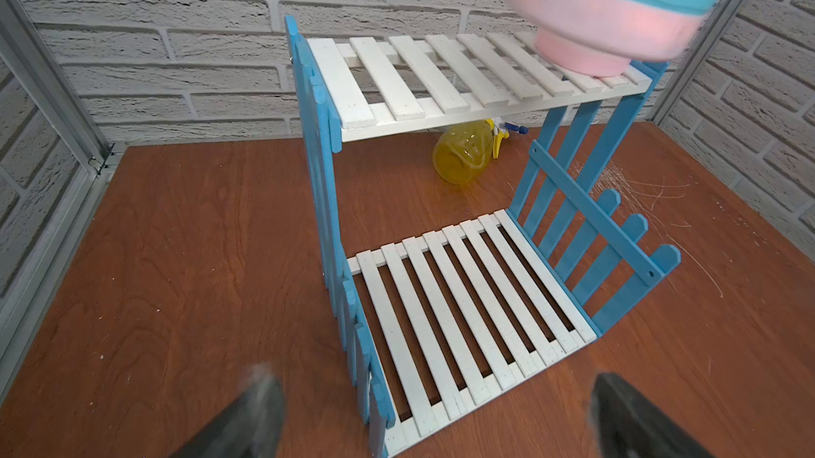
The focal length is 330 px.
Given the gripper's current pointing direction, how far ahead of the fingertips is the shelf rack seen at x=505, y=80?
194mm.

Compute the up-down displacement of the shelf rack from the gripper's pointing axis in the end effector's frame.
Up: 51mm.

how far sideways is the shelf rack from the tool tip
Right: 48mm.

